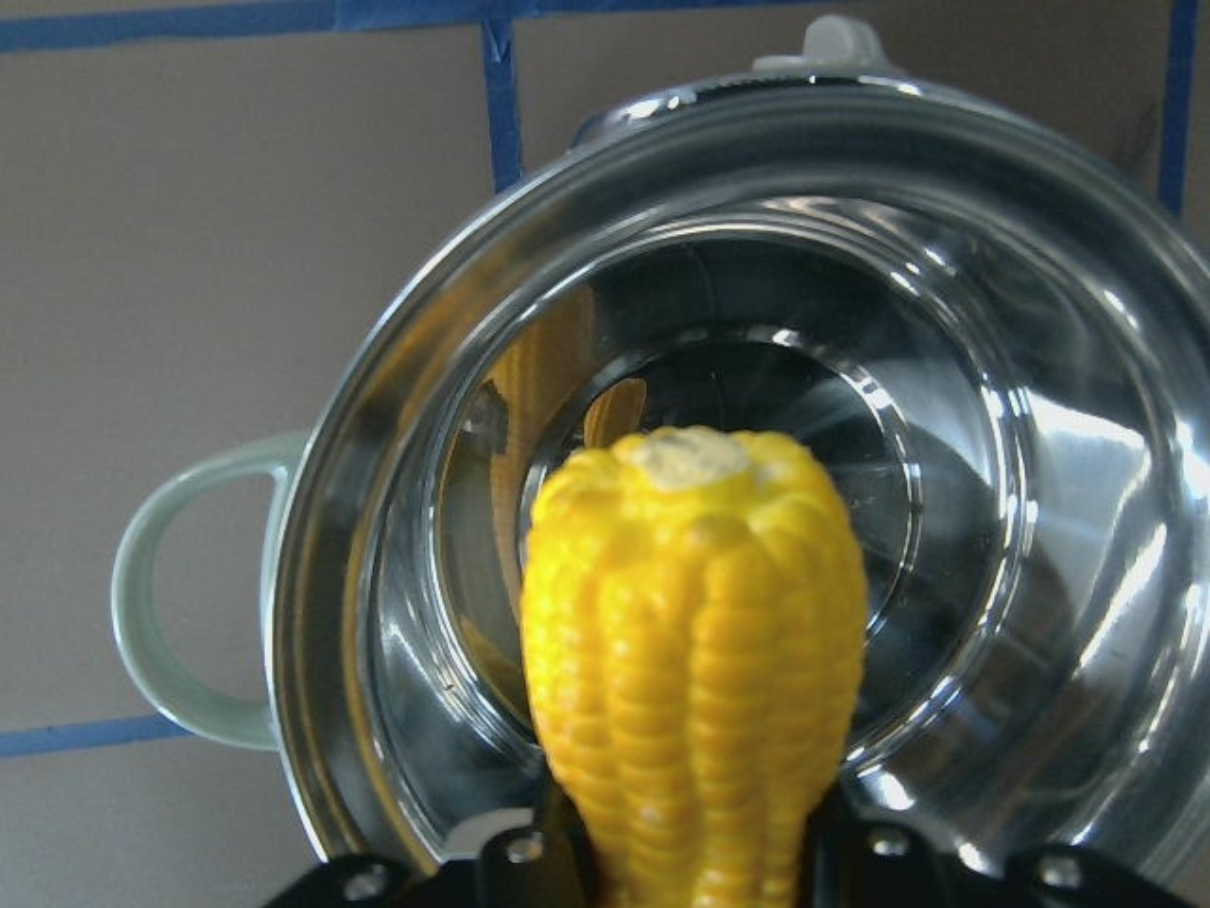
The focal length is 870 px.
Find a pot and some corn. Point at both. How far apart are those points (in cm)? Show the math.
Pot: pixel (821, 246), depth: about 26.0 cm
Corn: pixel (694, 587), depth: about 10.7 cm
Gap across the image: about 9.3 cm
Depth gap = 26.0 - 10.7 = 15.3 cm
Total distance = sqrt(gap across the image^2 + depth gap^2) = sqrt(9.3^2 + 15.3^2) = 17.9 cm
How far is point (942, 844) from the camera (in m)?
0.261
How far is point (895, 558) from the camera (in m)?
0.299
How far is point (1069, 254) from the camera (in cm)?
19.8
